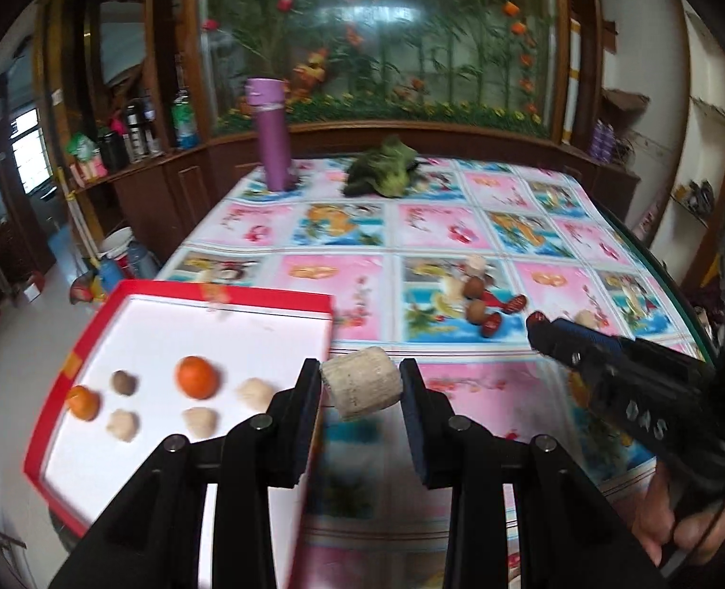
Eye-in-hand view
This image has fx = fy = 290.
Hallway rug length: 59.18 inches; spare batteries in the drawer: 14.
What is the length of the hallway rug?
59.18 inches
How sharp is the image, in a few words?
Slightly soft and blurry
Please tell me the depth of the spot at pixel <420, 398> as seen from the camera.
9.1 cm
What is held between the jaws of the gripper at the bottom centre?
The gripper is holding a pale, roughly cylindrical chunk.
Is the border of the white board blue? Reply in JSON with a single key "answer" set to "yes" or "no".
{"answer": "no"}
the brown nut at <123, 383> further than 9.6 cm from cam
yes
